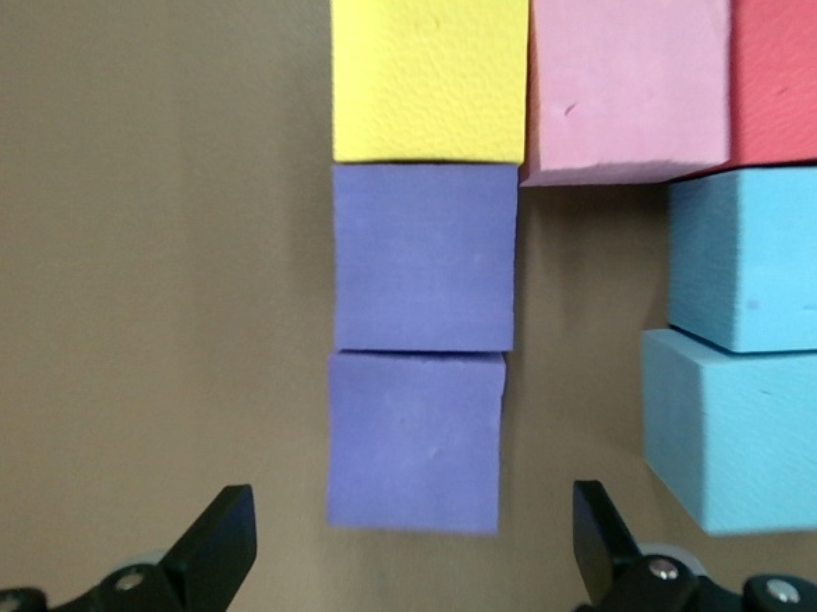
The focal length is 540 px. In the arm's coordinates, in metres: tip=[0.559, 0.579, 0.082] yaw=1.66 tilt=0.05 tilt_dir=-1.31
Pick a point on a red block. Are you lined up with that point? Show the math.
Red block: pixel (816, 63)
Going straight down, the gripper lands at: (419, 466)
Error right in the picture ≈ 0.125 m
Error up in the picture ≈ 0.129 m
Picture right, in the arm's axes = (cos(yaw), sin(yaw)) = (cos(1.66), sin(1.66)) = (-0.089, 0.996)
Picture up, in the arm's axes = (-sin(yaw), cos(yaw)) = (-0.996, -0.089)
Move = error right * picture right + error up * picture up = 0.125 * (-0.089, 0.996) + 0.129 * (-0.996, -0.089) = (-0.140, 0.113) m
Target = tip + move = (0.559, 0.579) + (-0.140, 0.113) = (0.419, 0.692) m
Distance to move = sqrt((-0.140)^2 + 0.113^2) = 0.180 m
Lined up (within 0.02 m)? 0.180 >= 0.02, so no
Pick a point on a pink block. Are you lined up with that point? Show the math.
Pink block: pixel (628, 71)
Going straight down, the gripper lands at: (419, 466)
Error right in the picture ≈ 0.068 m
Error up in the picture ≈ 0.127 m
Picture right, in the arm's axes = (cos(yaw), sin(yaw)) = (cos(1.66), sin(1.66)) = (-0.089, 0.996)
Picture up, in the arm's axes = (-sin(yaw), cos(yaw)) = (-0.996, -0.089)
Move = error right * picture right + error up * picture up = 0.068 * (-0.089, 0.996) + 0.127 * (-0.996, -0.089) = (-0.133, 0.056) m
Target = tip + move = (0.559, 0.579) + (-0.133, 0.056) = (0.426, 0.635) m
Distance to move = sqrt((-0.133)^2 + 0.056^2) = 0.144 m
Lined up (within 0.02 m)? 0.144 >= 0.02, so no
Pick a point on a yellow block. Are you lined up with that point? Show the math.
Yellow block: pixel (430, 60)
Going straight down, the gripper lands at: (419, 466)
Error right in the picture ≈ 0.006 m
Error up in the picture ≈ 0.131 m
Picture right, in the arm's axes = (cos(yaw), sin(yaw)) = (cos(1.66), sin(1.66)) = (-0.089, 0.996)
Picture up, in the arm's axes = (-sin(yaw), cos(yaw)) = (-0.996, -0.089)
Move = error right * picture right + error up * picture up = 0.006 * (-0.089, 0.996) + 0.131 * (-0.996, -0.089) = (-0.131, -0.006) m
Target = tip + move = (0.559, 0.579) + (-0.131, -0.006) = (0.428, 0.573) m
Distance to move = sqrt((-0.131)^2 + (-0.006)^2) = 0.131 m
Lined up (within 0.02 m)? 0.131 >= 0.02, so no
